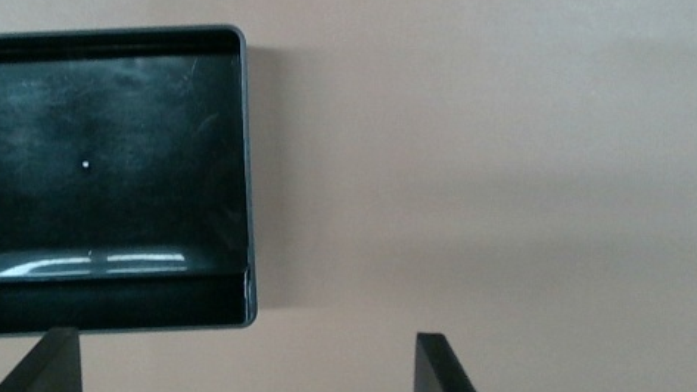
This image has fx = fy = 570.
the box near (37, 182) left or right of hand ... left
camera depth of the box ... 53.0 centimetres
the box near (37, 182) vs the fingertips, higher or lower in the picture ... higher
